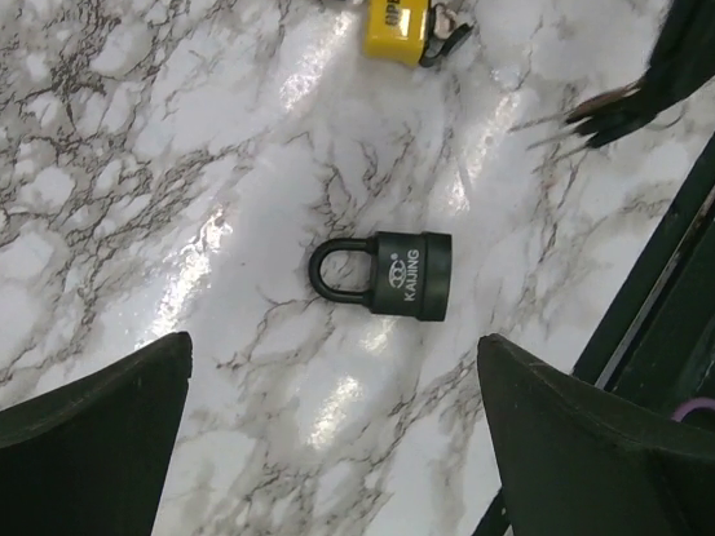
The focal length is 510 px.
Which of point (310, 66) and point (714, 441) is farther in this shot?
point (310, 66)

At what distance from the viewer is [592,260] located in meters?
0.37

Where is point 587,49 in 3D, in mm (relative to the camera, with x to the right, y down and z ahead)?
(160, -152, 355)

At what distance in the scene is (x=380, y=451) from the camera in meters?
0.35

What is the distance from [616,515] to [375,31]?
0.29 meters

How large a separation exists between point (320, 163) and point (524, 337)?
0.19 metres

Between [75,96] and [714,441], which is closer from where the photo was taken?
[714,441]

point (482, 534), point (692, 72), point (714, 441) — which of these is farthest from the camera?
point (482, 534)

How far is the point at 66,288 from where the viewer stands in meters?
0.30

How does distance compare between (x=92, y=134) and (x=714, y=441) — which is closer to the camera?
(x=714, y=441)

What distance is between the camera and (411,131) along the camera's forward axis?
0.34 meters

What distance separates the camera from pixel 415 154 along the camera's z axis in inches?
13.29

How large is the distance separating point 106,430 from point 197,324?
0.741ft

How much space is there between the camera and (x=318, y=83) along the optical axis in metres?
0.32

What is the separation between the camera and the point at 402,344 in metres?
0.34

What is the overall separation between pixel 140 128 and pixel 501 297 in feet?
0.85

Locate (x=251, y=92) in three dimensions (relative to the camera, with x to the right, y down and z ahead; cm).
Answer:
(-6.6, -10.9, 31.6)

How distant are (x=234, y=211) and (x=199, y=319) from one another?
72mm

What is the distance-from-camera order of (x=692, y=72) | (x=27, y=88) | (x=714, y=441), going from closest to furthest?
(x=714, y=441) < (x=692, y=72) < (x=27, y=88)

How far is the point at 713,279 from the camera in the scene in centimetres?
38.7

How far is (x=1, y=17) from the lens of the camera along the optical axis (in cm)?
28.9

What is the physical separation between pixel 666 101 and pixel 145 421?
0.681 ft

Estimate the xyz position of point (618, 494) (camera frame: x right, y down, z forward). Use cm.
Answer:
(3.7, 3.2, 7.0)
